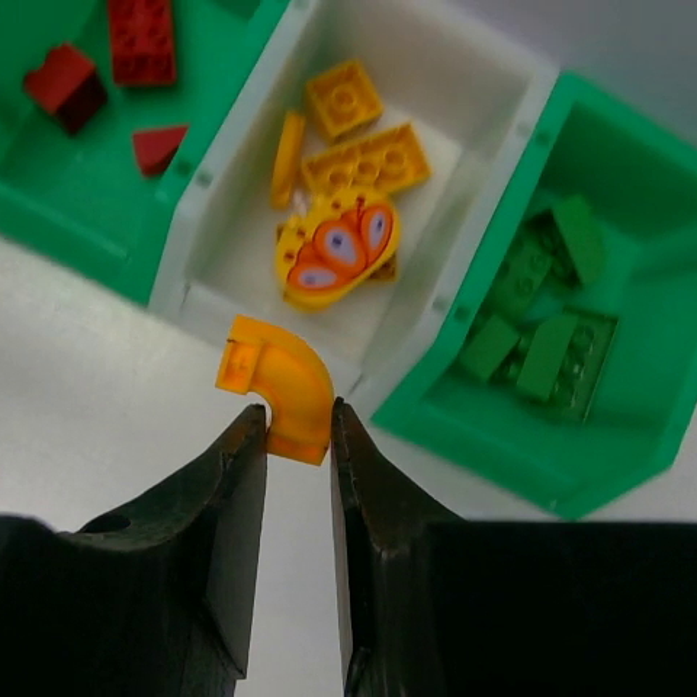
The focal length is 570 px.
Could you check if the orange lego seen at [343, 102] is to the left or right of the small red lego seen at [66, 86] in this image? Return JSON.
Answer:
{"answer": "right"}
From this view, does the orange lego seen at [343, 102] appear narrower than 2.4 centimeters? Return JSON.
Answer:
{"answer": false}
Moving the white container seen at [472, 90] toward the small red lego seen at [66, 86]: is that a move to the left or to the right in this view? Return JSON.
Answer:
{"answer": "left"}
